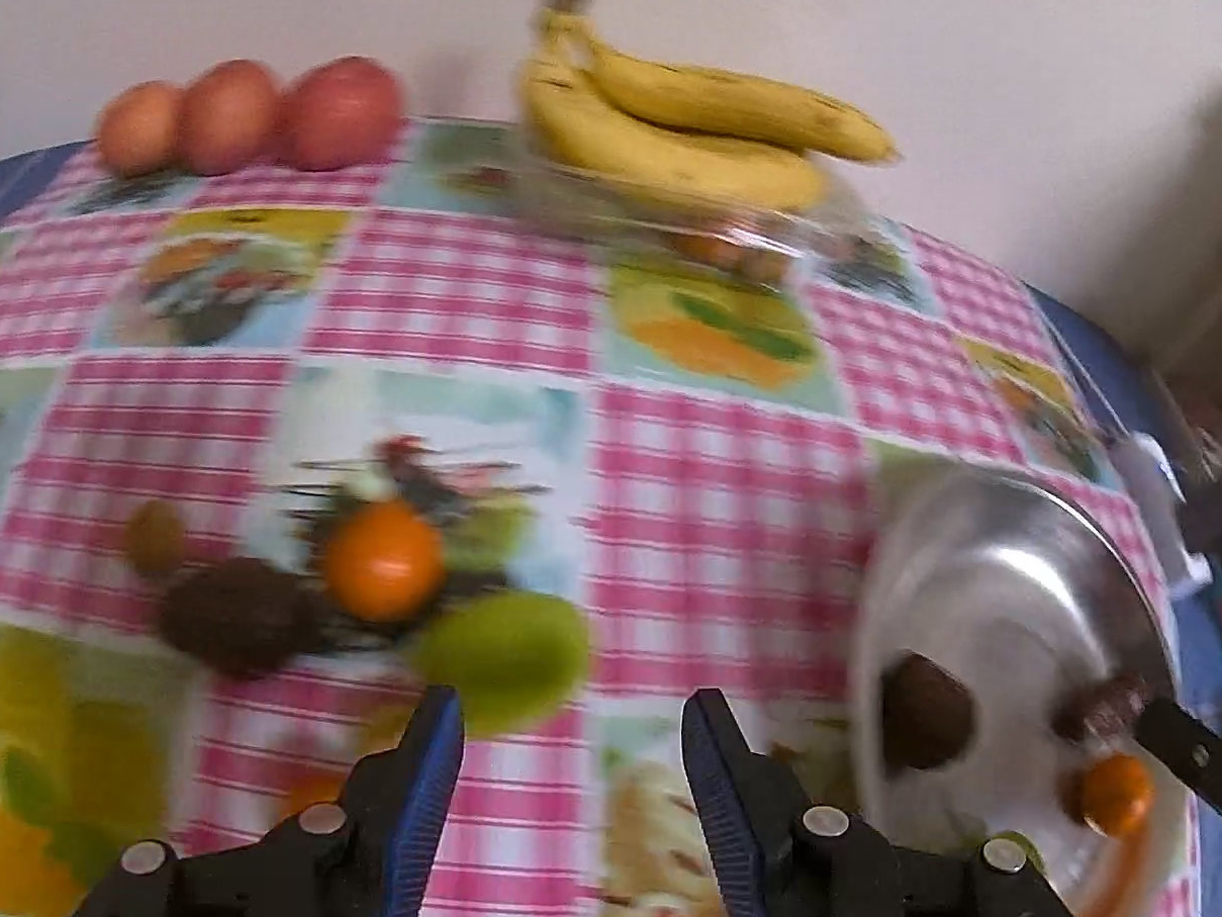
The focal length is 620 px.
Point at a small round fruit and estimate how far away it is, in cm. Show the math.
Position in the image: (384, 553)
Endpoints: (340, 607), (425, 522)
Size in the image = √((425 - 340)² + (607 - 522)²) = 120 px
Physical size ≈ 3.5 cm
Depth = focal length · physical size / size in the image = 620 · 3.5 / 120 = 18.1 cm
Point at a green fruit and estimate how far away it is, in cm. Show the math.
Position in the image: (513, 654)
Endpoints: (471, 600), (550, 713)
Size in the image = √((550 - 471)² + (713 - 600)²) = 138 px
Physical size ≈ 3.7 cm
Depth = focal length · physical size / size in the image = 620 · 3.7 / 138 = 16.6 cm
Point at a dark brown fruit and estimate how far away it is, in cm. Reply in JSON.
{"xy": [929, 713], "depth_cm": 17.8}
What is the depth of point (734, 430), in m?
0.245
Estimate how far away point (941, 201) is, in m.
0.373
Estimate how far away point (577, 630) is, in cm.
17.0
